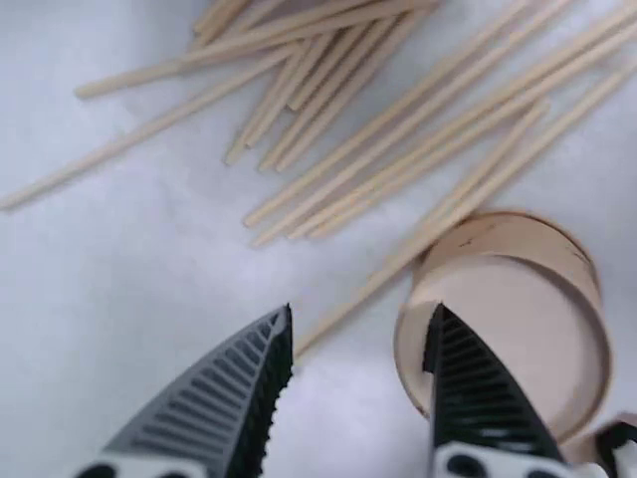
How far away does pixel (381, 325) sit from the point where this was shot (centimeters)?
20.9 cm

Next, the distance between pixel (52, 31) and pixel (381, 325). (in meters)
0.203 m

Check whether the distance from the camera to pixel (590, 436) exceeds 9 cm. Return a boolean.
true

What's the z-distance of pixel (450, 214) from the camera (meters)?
0.191 m

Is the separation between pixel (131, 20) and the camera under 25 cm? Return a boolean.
true

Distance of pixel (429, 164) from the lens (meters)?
0.187 m

